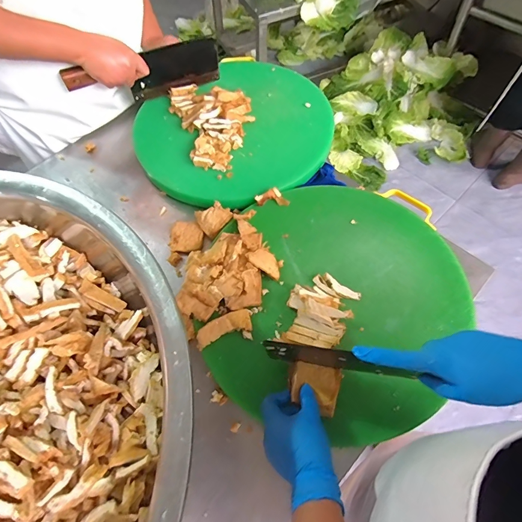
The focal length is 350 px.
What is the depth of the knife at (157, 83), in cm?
70.3
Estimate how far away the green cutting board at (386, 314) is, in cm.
53.6
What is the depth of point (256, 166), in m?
0.677
